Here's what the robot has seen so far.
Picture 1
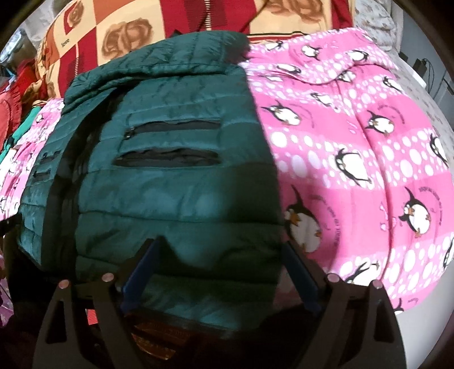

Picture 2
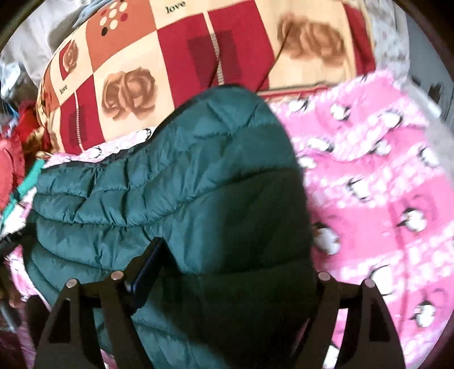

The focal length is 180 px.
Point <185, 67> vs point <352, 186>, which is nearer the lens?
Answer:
Point <352, 186>, I think.
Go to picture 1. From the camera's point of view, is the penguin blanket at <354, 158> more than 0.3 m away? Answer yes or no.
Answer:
no
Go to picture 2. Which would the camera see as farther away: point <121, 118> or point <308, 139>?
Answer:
That's point <121, 118>.
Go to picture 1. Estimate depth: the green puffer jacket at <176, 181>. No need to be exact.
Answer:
Estimated at 0.13 m.
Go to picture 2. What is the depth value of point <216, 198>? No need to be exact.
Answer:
0.11 m from the camera.
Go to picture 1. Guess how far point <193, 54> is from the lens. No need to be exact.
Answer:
It's about 0.23 m away.
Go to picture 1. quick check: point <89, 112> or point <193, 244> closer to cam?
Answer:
Going with point <193, 244>.
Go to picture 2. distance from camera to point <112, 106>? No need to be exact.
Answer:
0.39 m, roughly.
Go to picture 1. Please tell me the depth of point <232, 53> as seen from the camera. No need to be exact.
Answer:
Roughly 0.25 m.
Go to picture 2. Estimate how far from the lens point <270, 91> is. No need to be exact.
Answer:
The camera is 0.33 m from point <270, 91>.
